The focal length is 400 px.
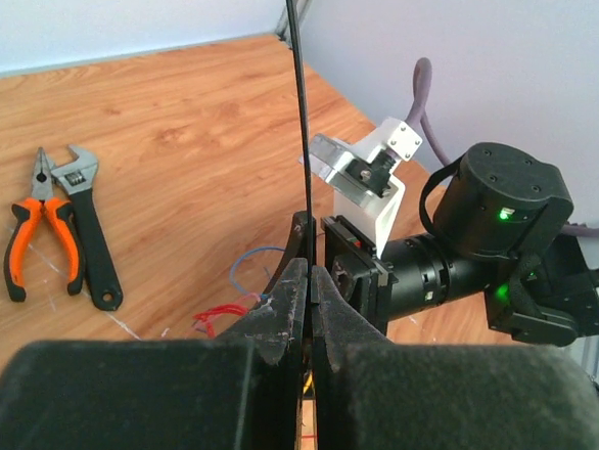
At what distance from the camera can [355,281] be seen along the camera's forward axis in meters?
0.228

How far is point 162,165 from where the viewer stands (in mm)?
472

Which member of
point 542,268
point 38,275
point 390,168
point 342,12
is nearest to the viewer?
point 390,168

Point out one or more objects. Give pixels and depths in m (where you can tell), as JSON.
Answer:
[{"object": "wrench", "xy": [90, 240], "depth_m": 0.374}, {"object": "pliers", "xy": [68, 244], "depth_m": 0.353}, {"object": "zip tie", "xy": [304, 126]}]

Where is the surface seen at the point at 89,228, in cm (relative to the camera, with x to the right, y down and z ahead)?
(-19.9, 0.3, 38.1)

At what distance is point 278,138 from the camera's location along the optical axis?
0.590m

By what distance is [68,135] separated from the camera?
445 millimetres

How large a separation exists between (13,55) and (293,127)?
1.200 feet

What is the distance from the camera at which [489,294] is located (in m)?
0.298

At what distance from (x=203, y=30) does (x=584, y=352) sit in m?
0.792

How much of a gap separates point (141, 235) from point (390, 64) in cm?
55.8

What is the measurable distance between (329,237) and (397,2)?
592 millimetres

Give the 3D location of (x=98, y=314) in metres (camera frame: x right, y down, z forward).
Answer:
(-0.173, 0.077, 0.347)

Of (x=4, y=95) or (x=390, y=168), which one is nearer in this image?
(x=390, y=168)

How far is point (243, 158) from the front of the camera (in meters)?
0.536

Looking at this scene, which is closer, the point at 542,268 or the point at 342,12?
the point at 542,268

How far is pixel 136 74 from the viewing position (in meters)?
0.549

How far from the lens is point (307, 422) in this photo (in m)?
0.115
